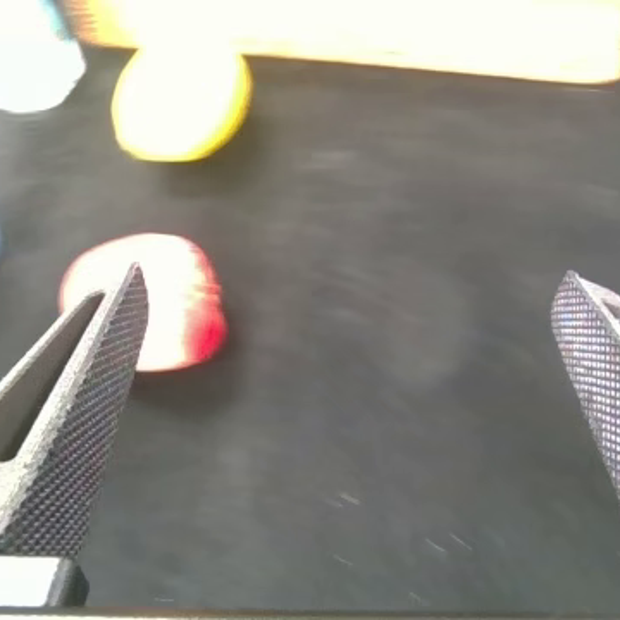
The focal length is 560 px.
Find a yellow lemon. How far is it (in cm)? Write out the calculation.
Location: (183, 85)
Opposite edges: (181, 45), (181, 161)
Size in the image = 161 - 45 = 116 px
Real size ≈ 7.1 cm
Depth = focal length · real size / size in the image = 560 · 7.1 / 116 = 34.3 cm
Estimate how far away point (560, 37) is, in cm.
35.6
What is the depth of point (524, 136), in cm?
36.1
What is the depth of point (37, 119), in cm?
40.2
